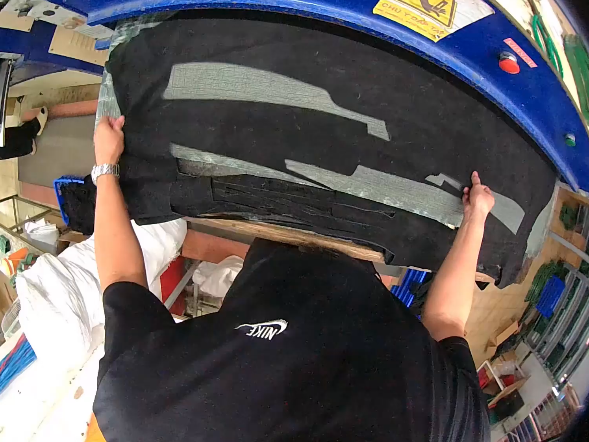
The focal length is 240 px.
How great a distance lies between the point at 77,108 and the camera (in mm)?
1128

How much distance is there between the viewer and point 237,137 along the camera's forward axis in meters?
0.451

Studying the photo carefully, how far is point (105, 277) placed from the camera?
0.284 metres

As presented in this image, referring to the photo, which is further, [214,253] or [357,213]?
[214,253]

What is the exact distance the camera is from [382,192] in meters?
0.498

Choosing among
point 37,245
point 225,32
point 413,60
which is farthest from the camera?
point 37,245

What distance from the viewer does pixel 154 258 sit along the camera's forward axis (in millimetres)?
1029

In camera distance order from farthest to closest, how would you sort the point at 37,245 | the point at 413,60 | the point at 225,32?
the point at 37,245 > the point at 413,60 > the point at 225,32

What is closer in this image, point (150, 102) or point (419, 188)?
point (150, 102)

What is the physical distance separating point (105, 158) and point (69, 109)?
68.77 inches

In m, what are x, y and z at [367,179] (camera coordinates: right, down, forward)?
(0.156, -0.085, 0.490)

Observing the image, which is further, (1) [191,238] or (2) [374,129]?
(1) [191,238]

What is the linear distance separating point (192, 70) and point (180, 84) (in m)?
0.042

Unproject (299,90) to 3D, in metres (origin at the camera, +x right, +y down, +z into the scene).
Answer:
(0.018, -0.253, 0.425)

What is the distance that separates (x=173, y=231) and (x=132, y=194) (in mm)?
774

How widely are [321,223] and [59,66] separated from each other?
4.677 feet

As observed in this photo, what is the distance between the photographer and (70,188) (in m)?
1.253

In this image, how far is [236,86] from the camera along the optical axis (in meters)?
0.416

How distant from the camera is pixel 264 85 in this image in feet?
1.373

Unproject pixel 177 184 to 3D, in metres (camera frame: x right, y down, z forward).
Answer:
(-0.253, -0.080, 0.481)

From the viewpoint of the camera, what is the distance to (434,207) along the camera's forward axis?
0.511 m

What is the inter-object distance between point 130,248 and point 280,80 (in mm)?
418

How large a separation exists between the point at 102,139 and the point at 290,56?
409mm
